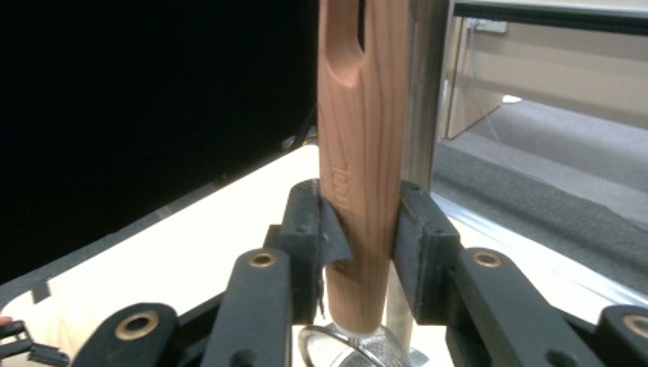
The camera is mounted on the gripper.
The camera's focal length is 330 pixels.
(1) how far is it the spot at (332,243) to the spot at (575,231)
In meters, please. Answer in JSON.
Solution: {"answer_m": 1.603}
(2) For the spot at (575,231) and the spot at (390,162), how much farther from the camera is the first? In meters, please. Answer in JSON.
Solution: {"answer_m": 1.233}
(3) Compute the depth of the spot at (214,54) in camera coordinates. In meters, please. Answer in JSON.
Solution: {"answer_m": 0.661}
(4) Between the spot at (332,243) and the spot at (197,37), which is nearer the lens? Answer in JSON.
Solution: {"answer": "spot at (332,243)"}
